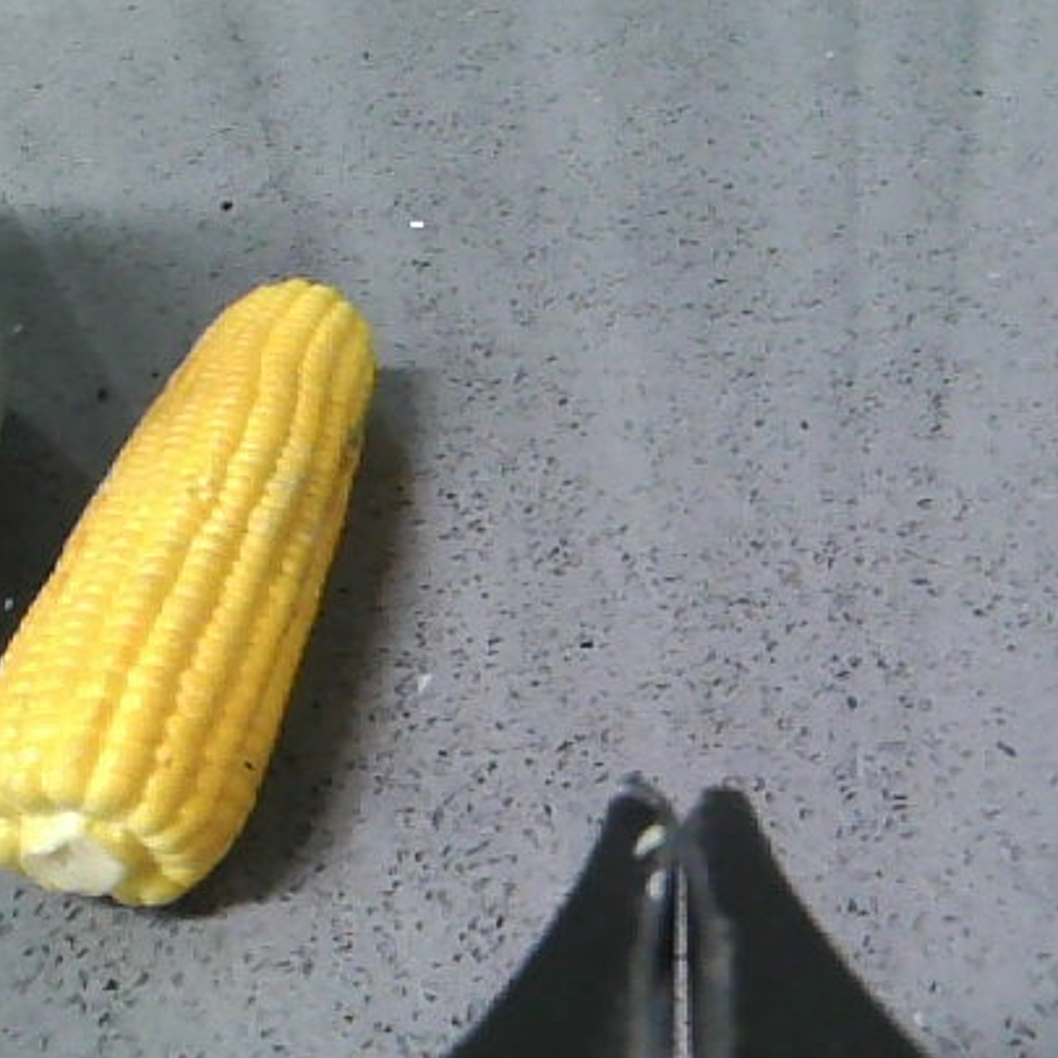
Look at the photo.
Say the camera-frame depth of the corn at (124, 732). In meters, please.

0.216 meters.

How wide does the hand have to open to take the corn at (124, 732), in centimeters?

4.8 centimeters.

